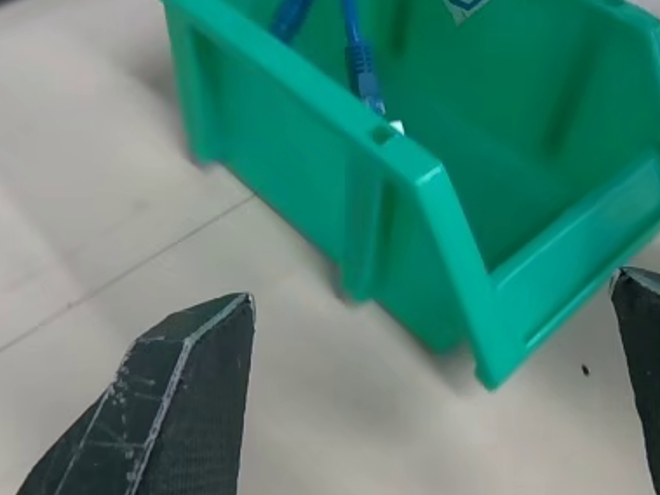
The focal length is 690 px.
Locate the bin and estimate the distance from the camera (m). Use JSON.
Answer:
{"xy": [425, 183], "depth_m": 0.164}

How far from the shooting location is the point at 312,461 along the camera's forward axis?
0.648 ft

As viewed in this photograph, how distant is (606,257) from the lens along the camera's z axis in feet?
0.68

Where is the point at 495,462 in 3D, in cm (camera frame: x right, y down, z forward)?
(4.9, 6.3, 19.7)

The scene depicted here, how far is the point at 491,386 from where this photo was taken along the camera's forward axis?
0.612 feet

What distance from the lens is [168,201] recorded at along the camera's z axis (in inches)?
10.57

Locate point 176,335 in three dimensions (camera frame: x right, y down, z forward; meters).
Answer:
(-0.017, 0.010, 0.079)

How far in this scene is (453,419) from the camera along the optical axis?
207mm

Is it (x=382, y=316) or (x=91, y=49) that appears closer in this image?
(x=382, y=316)

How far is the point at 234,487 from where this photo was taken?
0.296ft

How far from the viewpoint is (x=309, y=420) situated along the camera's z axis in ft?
0.68

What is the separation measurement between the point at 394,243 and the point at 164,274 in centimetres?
8.8

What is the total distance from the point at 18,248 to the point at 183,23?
0.326 ft

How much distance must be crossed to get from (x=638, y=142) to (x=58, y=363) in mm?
200

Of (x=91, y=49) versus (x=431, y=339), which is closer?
(x=431, y=339)

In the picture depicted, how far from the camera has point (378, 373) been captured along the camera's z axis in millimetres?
218

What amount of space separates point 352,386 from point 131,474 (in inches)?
6.21

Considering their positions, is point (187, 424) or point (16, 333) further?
point (16, 333)
